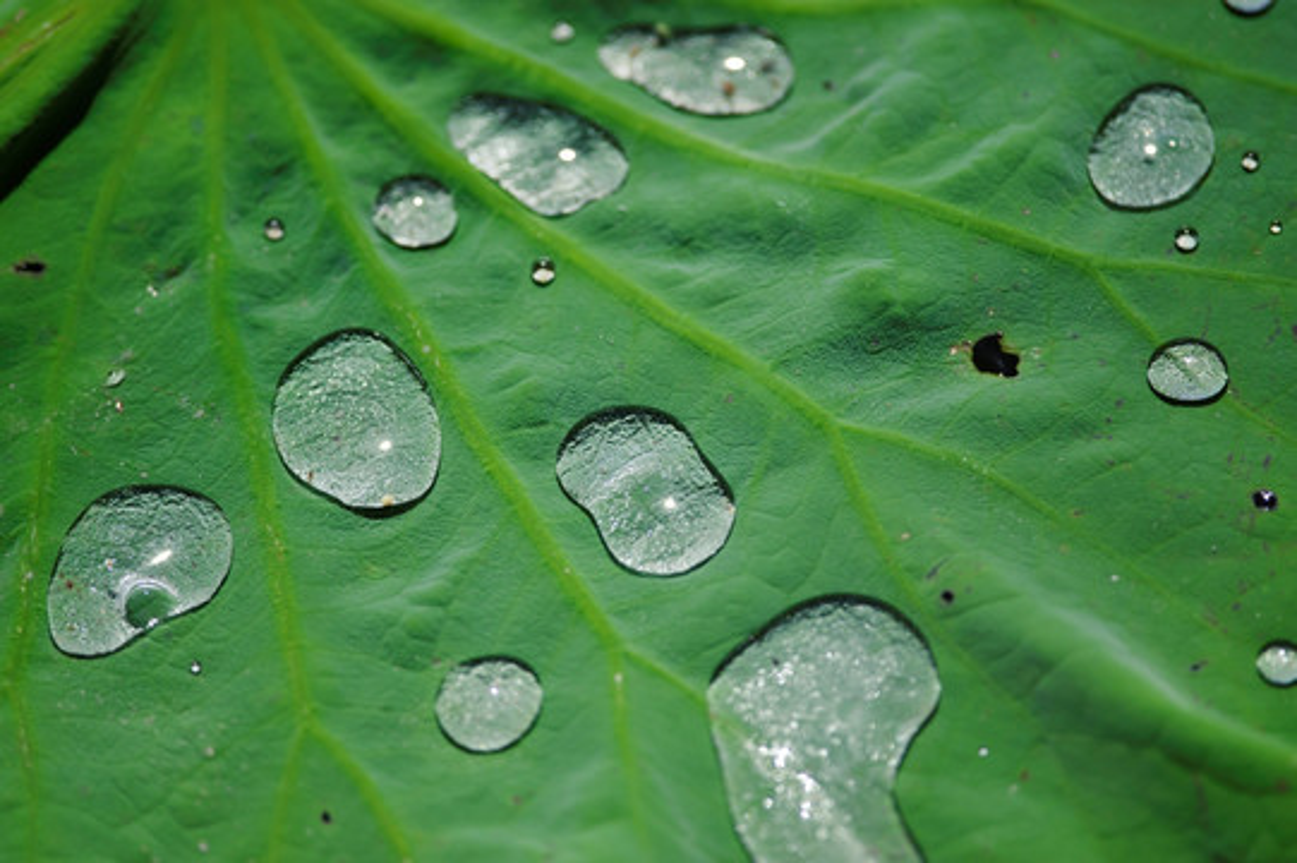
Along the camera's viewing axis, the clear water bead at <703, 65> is 10 centimeters out.
